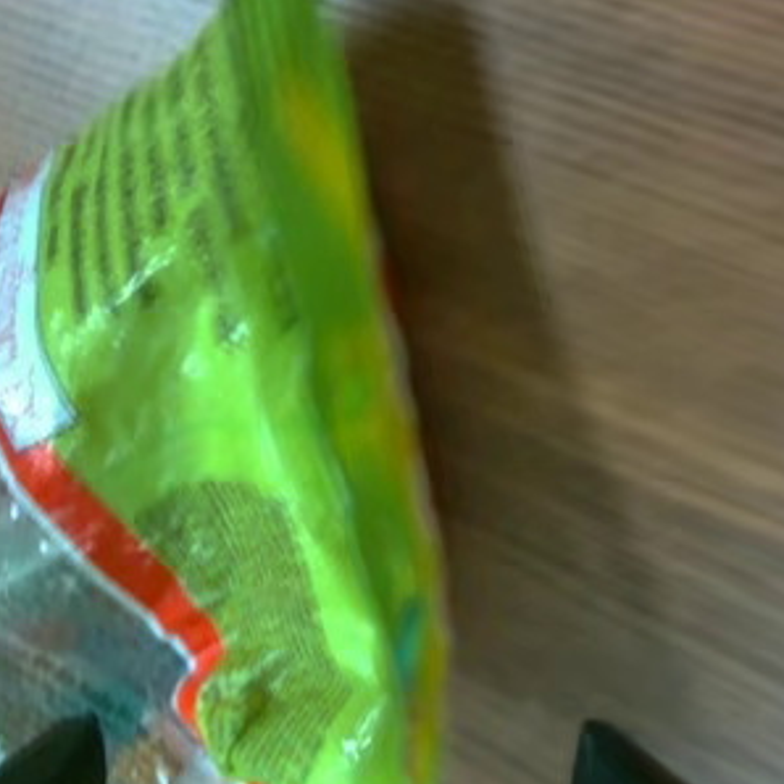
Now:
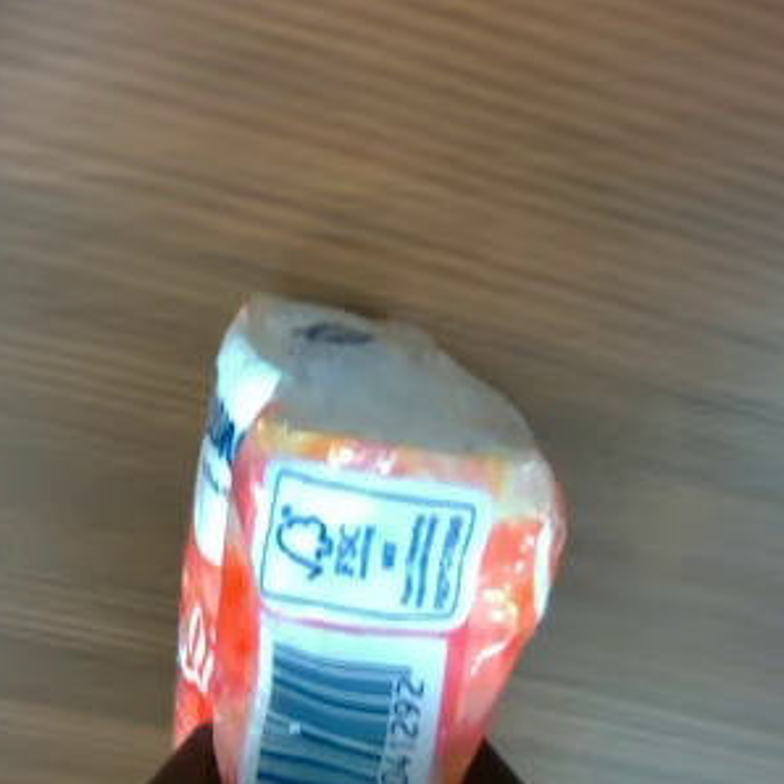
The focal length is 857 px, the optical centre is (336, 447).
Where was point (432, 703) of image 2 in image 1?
moved
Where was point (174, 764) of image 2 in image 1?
on the gripper
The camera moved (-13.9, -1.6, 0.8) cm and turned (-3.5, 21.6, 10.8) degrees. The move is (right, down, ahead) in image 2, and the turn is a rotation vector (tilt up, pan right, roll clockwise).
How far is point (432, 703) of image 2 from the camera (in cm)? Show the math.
Match in image 1: it moved, so can't triangulate
Depth by eye ≈ 8.0 cm
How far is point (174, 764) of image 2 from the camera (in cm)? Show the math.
Match in image 1: it moves with the camera, so can't triangulate
Depth by eye ≈ 7.9 cm
